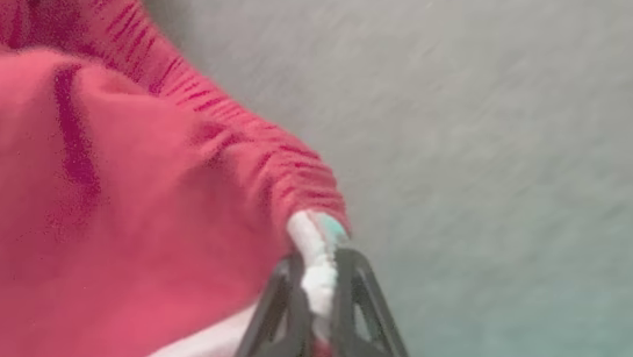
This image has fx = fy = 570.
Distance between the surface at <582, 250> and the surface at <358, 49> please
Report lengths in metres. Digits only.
0.091
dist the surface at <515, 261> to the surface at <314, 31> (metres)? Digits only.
0.102
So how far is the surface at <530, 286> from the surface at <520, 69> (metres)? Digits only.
0.064
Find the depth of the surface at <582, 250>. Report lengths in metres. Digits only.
0.124
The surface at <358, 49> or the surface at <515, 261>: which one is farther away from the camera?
surface at <358, 49>
